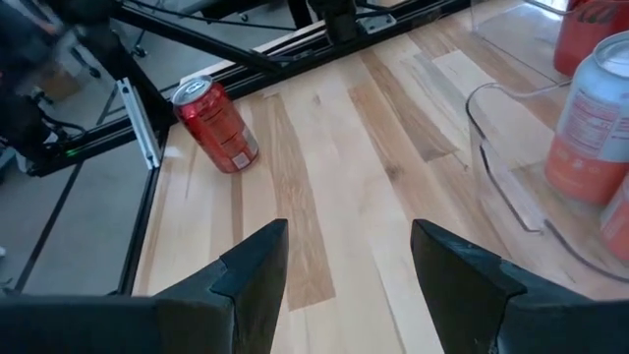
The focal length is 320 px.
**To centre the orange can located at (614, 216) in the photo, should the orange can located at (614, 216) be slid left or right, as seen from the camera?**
Left.

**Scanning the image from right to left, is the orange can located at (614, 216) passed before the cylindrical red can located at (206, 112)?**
Yes.

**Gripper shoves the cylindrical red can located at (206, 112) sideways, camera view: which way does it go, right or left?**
Left.

